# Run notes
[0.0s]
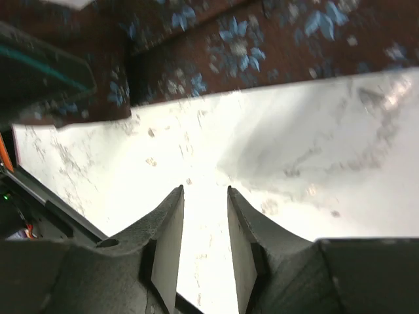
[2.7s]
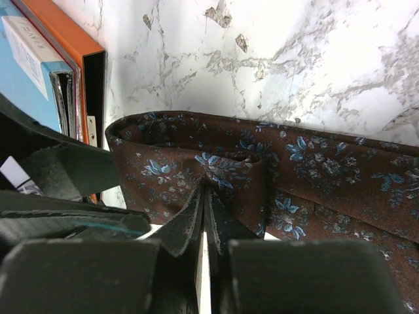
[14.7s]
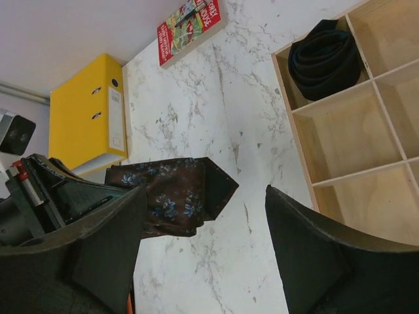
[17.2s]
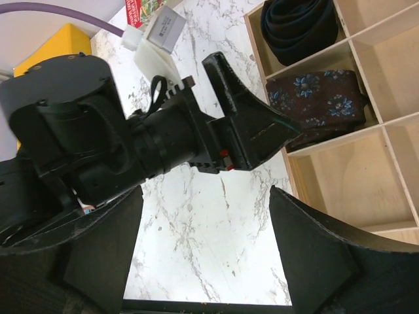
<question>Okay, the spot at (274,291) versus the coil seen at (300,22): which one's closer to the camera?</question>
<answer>The coil seen at (300,22)</answer>
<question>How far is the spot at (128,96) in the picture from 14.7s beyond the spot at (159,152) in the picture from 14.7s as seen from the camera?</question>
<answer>4.9 inches</answer>
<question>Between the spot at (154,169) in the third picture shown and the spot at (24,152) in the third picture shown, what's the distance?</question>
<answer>6.0 inches</answer>
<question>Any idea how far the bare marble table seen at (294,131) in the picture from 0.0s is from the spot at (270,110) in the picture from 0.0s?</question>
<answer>0.7 inches</answer>
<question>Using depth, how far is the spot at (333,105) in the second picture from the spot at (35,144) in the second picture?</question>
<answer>7.4 inches</answer>
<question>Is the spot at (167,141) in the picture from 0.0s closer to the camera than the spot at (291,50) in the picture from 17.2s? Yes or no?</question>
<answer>Yes</answer>
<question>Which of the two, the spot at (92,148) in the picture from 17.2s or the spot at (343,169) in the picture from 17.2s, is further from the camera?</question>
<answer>The spot at (343,169) in the picture from 17.2s</answer>
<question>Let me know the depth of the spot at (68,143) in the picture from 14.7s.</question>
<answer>29.4 inches</answer>
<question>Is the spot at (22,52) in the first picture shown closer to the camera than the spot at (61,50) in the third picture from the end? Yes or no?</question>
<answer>Yes</answer>
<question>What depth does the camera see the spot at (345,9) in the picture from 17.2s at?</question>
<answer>13.3 inches</answer>
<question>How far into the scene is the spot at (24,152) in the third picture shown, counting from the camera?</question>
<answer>11.2 inches</answer>
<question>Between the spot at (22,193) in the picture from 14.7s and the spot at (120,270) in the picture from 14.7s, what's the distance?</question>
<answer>7.5 inches</answer>
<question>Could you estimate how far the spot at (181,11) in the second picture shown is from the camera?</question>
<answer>5.9 inches</answer>
